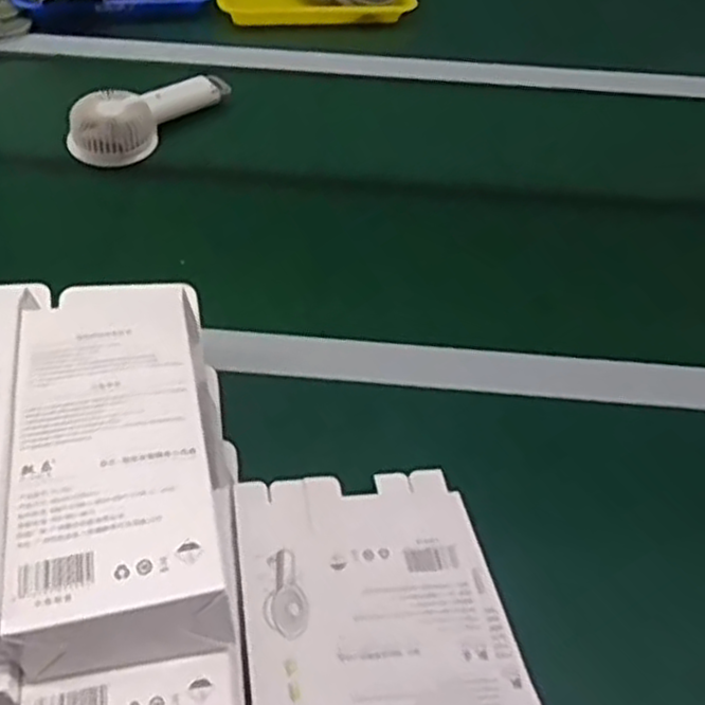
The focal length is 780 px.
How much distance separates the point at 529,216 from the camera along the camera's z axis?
32.39 inches

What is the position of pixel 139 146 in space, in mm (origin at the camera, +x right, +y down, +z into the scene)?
(-216, -208, 758)

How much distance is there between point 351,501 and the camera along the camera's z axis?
0.517m

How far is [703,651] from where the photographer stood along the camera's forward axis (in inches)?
22.51

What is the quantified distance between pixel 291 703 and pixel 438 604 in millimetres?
102

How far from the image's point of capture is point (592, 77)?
948mm

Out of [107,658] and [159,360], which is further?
[159,360]

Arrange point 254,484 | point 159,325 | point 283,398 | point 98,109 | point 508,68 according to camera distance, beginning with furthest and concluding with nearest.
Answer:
point 508,68 → point 98,109 → point 283,398 → point 254,484 → point 159,325

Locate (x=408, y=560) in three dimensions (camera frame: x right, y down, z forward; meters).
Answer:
(0.031, 0.125, 0.500)

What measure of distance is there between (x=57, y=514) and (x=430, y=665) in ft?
0.747

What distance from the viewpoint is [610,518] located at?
605mm

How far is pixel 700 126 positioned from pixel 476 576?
0.725 metres

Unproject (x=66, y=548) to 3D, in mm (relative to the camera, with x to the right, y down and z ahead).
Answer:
(-126, 86, 341)

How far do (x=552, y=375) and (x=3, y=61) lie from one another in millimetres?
718

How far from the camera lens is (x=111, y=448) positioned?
1.247 ft

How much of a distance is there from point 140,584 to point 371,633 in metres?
0.176

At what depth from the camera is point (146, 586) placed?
0.334 metres

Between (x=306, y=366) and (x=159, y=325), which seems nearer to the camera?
(x=159, y=325)

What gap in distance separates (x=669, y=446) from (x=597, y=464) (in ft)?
0.170

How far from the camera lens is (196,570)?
0.340 meters

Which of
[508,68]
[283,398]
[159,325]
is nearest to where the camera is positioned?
[159,325]

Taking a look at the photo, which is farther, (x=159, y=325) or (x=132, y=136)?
(x=132, y=136)

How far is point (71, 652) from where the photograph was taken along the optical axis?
1.113 ft
